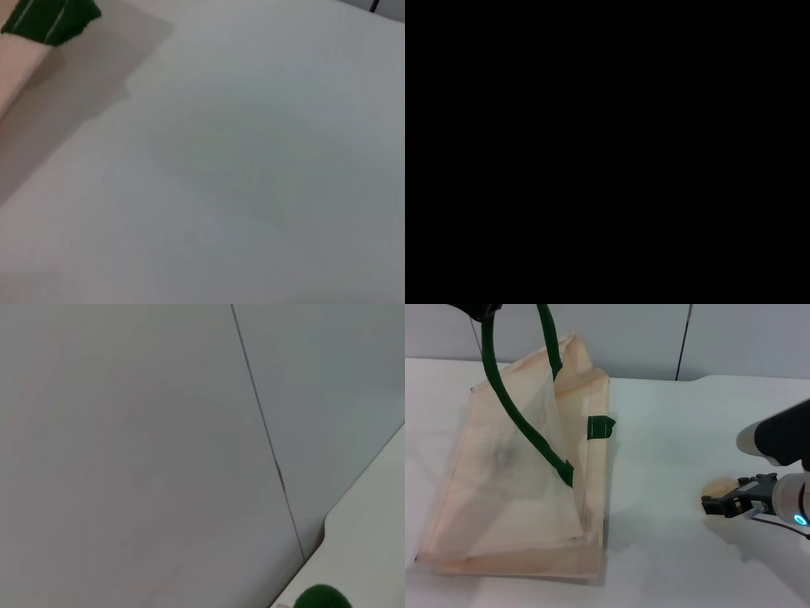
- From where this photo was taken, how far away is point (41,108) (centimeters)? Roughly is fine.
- About 30 centimetres.
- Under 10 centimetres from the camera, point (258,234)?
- No.
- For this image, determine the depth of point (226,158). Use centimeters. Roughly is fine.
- About 29 centimetres.
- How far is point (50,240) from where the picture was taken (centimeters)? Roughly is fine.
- About 25 centimetres.
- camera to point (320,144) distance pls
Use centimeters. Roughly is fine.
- About 30 centimetres.
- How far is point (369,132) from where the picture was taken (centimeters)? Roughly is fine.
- About 31 centimetres.
